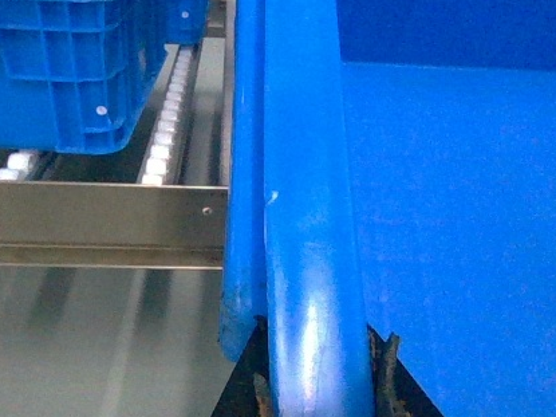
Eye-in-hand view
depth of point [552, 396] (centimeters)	23.5
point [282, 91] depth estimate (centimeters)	10.4
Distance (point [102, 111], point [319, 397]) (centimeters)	54.4
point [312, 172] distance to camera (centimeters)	9.5
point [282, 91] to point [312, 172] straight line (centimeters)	1.9
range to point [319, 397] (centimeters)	7.5
